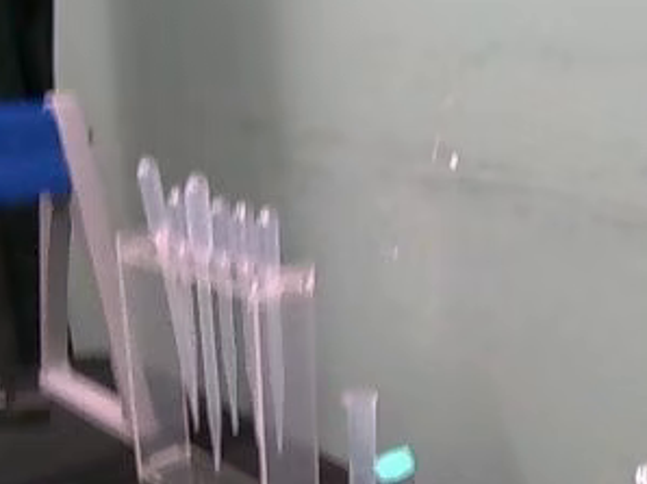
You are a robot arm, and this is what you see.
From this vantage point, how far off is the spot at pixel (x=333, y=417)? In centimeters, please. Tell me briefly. The depth of the spot at pixel (x=333, y=417) is 108.7 cm.
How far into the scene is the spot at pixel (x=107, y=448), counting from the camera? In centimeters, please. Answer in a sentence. The spot at pixel (x=107, y=448) lies at roughly 69.1 cm from the camera.
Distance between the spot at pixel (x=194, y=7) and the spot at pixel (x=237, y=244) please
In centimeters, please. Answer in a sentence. The straight-line distance between the spot at pixel (x=194, y=7) and the spot at pixel (x=237, y=244) is 70.6 cm.
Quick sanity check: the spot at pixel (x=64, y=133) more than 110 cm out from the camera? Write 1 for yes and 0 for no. 0
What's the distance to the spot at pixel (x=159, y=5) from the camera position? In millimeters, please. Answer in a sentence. In camera coordinates, the spot at pixel (x=159, y=5) has a depth of 1223 mm.
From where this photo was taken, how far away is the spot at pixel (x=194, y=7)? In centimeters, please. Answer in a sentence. The distance from the camera to the spot at pixel (x=194, y=7) is 115.9 cm.
